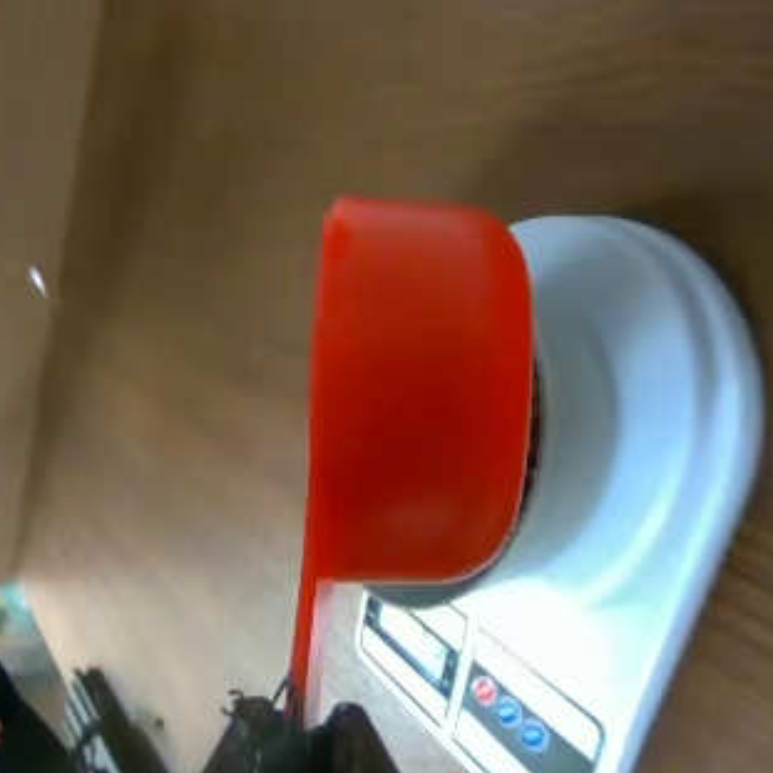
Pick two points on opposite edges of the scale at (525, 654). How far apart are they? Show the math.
Physical size ≈ 22.0 cm
Edges: (467, 771), (677, 242)
Size in the image = sqrt((677 - 467)^2 + (771 - 242)^2) = 569 px
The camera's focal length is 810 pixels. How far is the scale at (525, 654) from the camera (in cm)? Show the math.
Depth = focal length * physical size / size in the image = 810 * 22.0 / 569 = 31.3 cm
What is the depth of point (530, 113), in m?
0.355
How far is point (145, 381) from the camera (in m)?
0.724
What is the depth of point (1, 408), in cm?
102.1
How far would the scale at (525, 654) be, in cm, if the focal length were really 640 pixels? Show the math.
Depth = focal length * physical size / size in the image = 640 * 22.0 / 569 = 24.7 cm
